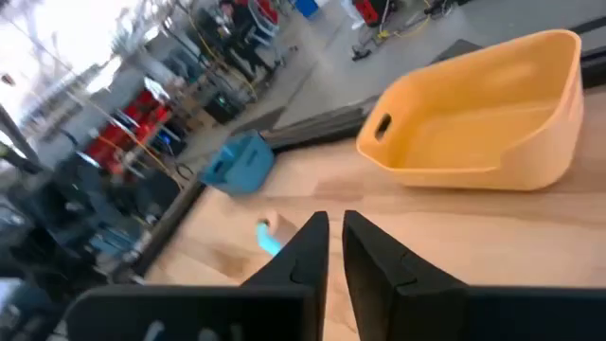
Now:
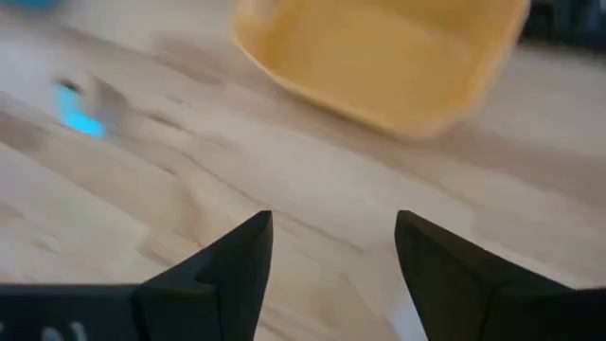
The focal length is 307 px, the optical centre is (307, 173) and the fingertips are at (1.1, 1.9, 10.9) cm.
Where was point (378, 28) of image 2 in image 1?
[474, 122]
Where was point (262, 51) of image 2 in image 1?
[386, 159]
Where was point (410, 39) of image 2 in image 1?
[504, 119]
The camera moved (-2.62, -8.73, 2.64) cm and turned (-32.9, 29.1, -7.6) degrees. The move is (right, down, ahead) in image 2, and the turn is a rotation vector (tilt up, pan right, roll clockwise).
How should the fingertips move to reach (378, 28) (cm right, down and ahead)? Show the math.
Same point in image 1: (474, 122)
Lens distortion: small
With the camera's turn undone = (474, 122) rotated by (32.9, -29.1, 7.6) degrees = (339, -63)
Disparity in y = -63 - 28 = -91 px
Pixels from centre = -63 - 173 = -236 px
Depth = (focal length · move down - pixels from centre · move ahead) / disparity = (307 · (-8.73) - (-236) · 2.64) / (-91) = (-2680.11 - (-623.04)) / (-91) = -2057.07 / (-91) = 22.6 cm
Right of the camera = (x - centre x) · depth / focal length = (378 - 307) · 22.6 / 307 = 5.2 cm
Down from the camera = (y - centre y) · depth / focal length = (28 - 173) · 22.6 / 307 = -10.7 cm
Offset = (right, down, depth) - fingertips = (5.2, -10.7, 22.6) - (1.1, 1.9, 10.9) = (4.1, -12.6, 11.7) cm
Between the fingers? no
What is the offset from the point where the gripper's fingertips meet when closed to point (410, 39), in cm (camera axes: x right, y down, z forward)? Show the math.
Same point in image 1: (504, 119)
Lens distortion: small
With the camera's turn undone = (504, 119) rotated by (32.9, -29.1, 7.6) degrees = (365, -56)
Disparity in y = -56 - 39 = -95 px
Pixels from centre = -56 - 173 = -229 px
Depth = (focal length · move down - pixels from centre · move ahead) / disparity = (307 · (-8.73) - (-229) · 2.64) / (-95) = (-2680.11 - (-604.56)) / (-95) = -2075.55 / (-95) = 21.8 cm
Right of the camera = (x - centre x) · depth / focal length = (410 - 307) · 21.8 / 307 = 7.3 cm
Down from the camera = (y - centre y) · depth / focal length = (39 - 173) · 21.8 / 307 = -9.5 cm
Offset = (right, down, depth) - fingertips = (7.3, -9.5, 21.8) - (1.1, 1.9, 10.9) = (6.2, -11.4, 10.9) cm
Between the fingers? no
